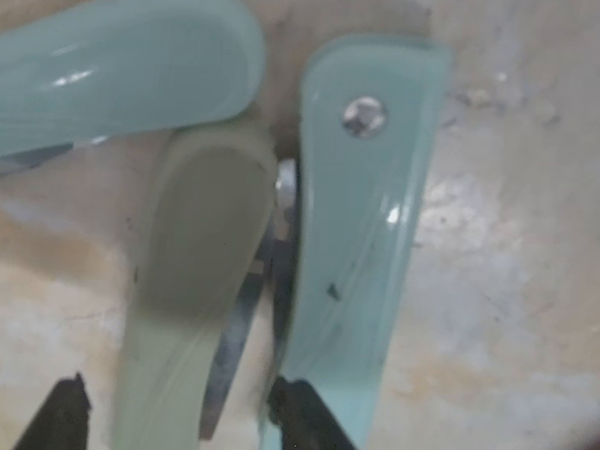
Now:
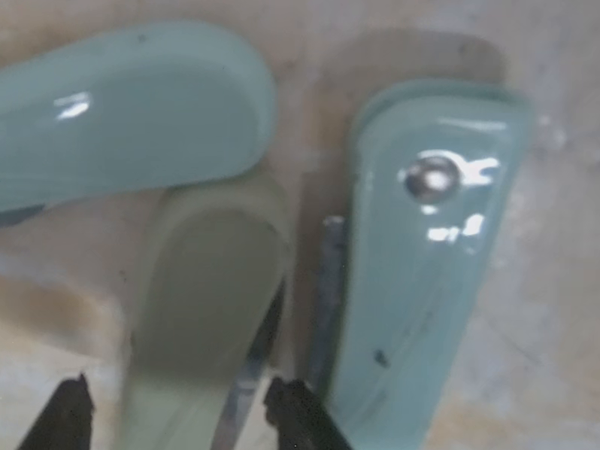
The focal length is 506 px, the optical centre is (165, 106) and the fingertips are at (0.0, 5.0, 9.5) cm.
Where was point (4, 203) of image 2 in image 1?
[30, 142]
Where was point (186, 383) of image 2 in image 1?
[183, 321]
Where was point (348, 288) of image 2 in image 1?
[301, 223]
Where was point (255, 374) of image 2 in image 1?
[245, 319]
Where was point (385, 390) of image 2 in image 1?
[339, 323]
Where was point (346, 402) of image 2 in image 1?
[305, 334]
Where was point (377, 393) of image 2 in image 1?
[332, 325]
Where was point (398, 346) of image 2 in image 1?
[347, 279]
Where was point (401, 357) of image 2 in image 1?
[350, 289]
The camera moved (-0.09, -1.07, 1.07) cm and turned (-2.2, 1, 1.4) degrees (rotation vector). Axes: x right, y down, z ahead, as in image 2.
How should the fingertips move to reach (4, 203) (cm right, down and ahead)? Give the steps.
Match in image 1: (30, 142)
Lens distortion: small
Corrected for the turn = (30, 142) rotated by (2.2, -1, -1.4) degrees = (21, 126)
Shift in y = 126 - 203 = -77 px
Pixels from centre = 126 - 106 = 20 px
Depth = (focal length * move down - pixels from centre * move ahead) / shift = (506 * (-1.07) - 20 * 1.07) / (-77) = (-541.42 - 21.4) / (-77) = -562.82 / (-77) = 7.3 cm
Right of the camera = (x - centre x) * depth / focal length = (4 - 165) * 7.3 / 506 = -2.3 cm
Down from the camera = (y - centre y) * depth / focal length = (203 - 106) * 7.3 / 506 = 1.4 cm
From the fingertips = (right, down, depth) - fingertips = (-2.3, 1.4, 7.3) - (0.0, 5.0, 9.5) = (-2.3, -3.6, -2.2) cm
If I closed now, would that point be between the fingertips? no
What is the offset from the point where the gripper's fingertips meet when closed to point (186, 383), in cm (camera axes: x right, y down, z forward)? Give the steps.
Match in image 1: (183, 321)
Lens distortion: small
Corrected for the turn = (183, 321) rotated by (2.2, -1, -1.4) degrees = (179, 298)
Shift in y = 298 - 383 = -85 px
Pixels from centre = 298 - 106 = 192 px
Depth = (focal length * move down - pixels from centre * move ahead) / shift = (506 * (-1.07) - 192 * 1.07) / (-85) = (-541.42 - 205.44) / (-85) = -746.86 / (-85) = 8.8 cm
Right of the camera ~ 0.3 cm
Down from the camera ~ 4.5 cm
From the fingertips = (right, down, depth) - fingertips = (0.3, 4.5, 8.8) - (0.0, 5.0, 9.5) = (0.3, -0.5, -0.7) cm
If I closed now, would that point be between the fingertips? yes
